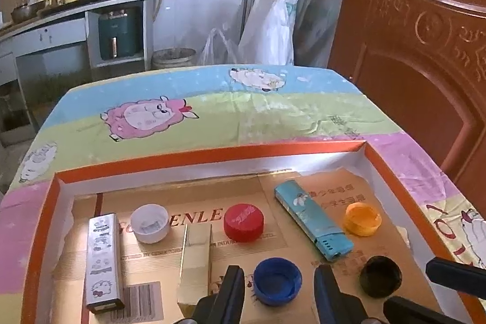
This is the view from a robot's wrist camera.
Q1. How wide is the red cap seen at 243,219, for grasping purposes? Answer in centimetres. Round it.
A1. ~3cm

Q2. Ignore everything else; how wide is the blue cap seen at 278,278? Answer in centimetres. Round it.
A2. ~3cm

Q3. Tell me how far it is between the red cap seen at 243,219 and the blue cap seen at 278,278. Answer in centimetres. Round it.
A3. ~5cm

